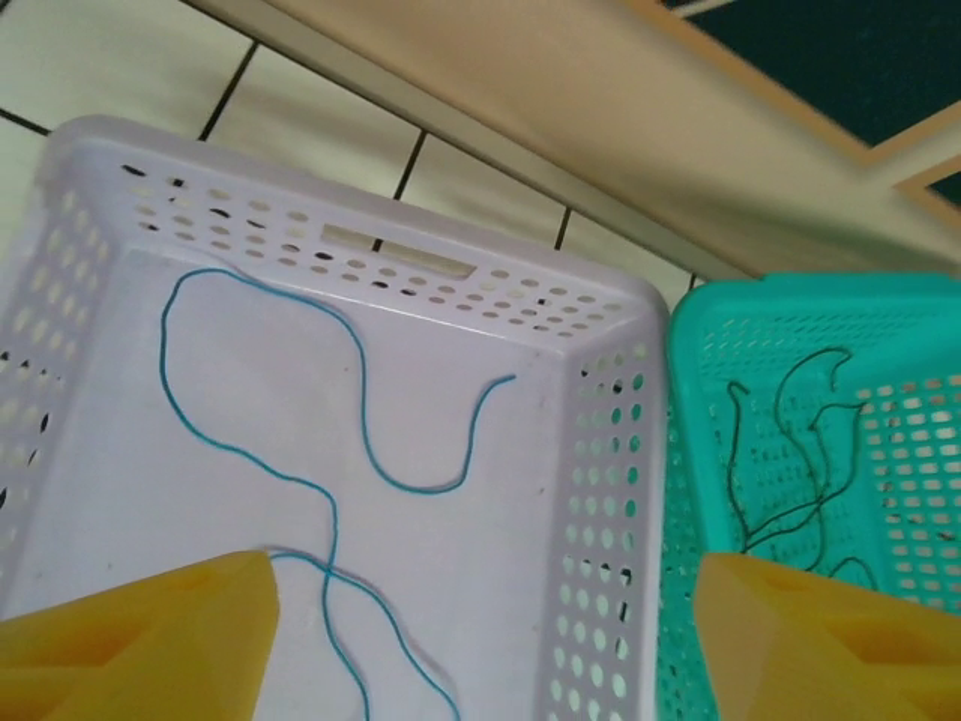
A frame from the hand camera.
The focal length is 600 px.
Please estimate how far the teal basket @ (816, 424) lies ahead of the gripper tips along its pointing axis.
Answer: 28.0 cm
How far is the teal basket @ (816, 424) displaced sideways from the gripper fingers?
Answer: Right 23.1 cm
